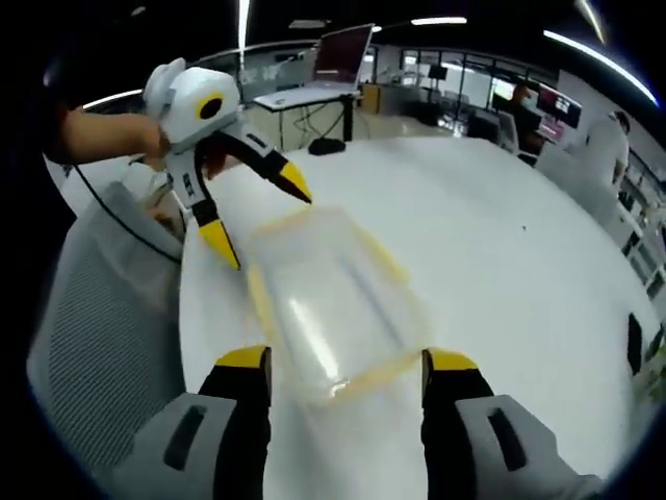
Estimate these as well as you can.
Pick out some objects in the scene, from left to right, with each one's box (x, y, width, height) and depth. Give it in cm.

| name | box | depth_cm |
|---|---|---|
| clear plastic container | [246, 207, 183, 197] | 21.7 |
| white desk | [254, 86, 106, 65] | 49.5 |
| black object | [308, 138, 37, 18] | 51.1 |
| black object | [342, 96, 12, 46] | 71.2 |
| black object | [407, 101, 34, 26] | 389.4 |
| black object | [467, 109, 32, 35] | 298.5 |
| white office chair | [497, 110, 41, 49] | 154.2 |

